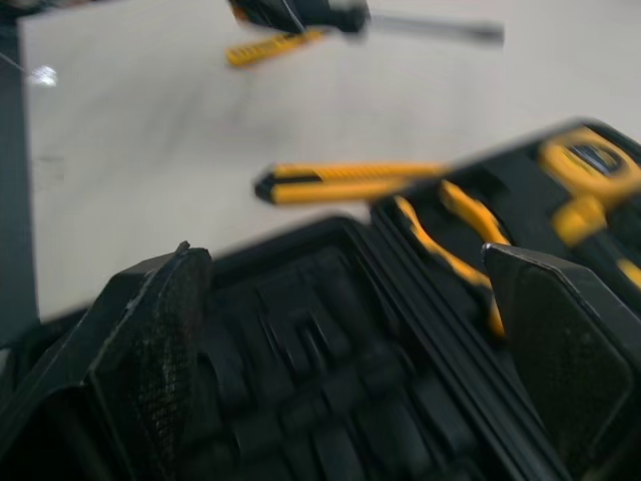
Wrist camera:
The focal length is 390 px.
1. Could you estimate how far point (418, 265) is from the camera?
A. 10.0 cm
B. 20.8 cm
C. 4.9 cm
B. 20.8 cm
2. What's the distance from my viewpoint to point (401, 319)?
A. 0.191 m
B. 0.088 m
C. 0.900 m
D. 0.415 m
A. 0.191 m
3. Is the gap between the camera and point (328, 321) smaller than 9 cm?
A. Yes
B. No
B. No
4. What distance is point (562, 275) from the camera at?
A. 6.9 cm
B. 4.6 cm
A. 6.9 cm
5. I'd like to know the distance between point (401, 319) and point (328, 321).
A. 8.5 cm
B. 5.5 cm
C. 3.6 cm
C. 3.6 cm
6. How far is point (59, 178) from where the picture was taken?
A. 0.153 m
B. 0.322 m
B. 0.322 m
